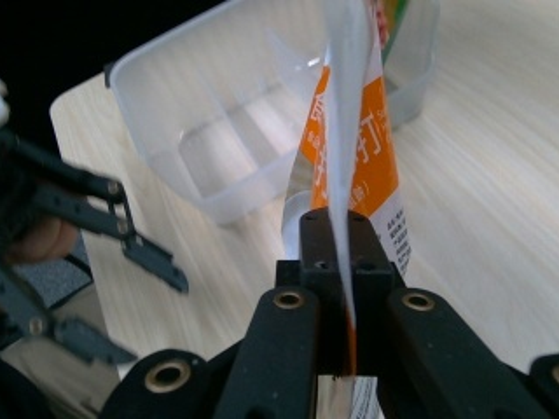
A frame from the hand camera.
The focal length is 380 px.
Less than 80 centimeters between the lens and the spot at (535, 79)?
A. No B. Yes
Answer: B
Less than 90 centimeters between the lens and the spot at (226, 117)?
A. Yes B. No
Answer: A
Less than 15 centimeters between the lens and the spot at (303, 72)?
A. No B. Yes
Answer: A
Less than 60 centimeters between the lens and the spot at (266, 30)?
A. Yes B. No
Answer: A
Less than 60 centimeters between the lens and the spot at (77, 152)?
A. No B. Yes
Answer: B
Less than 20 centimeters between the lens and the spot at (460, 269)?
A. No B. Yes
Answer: A
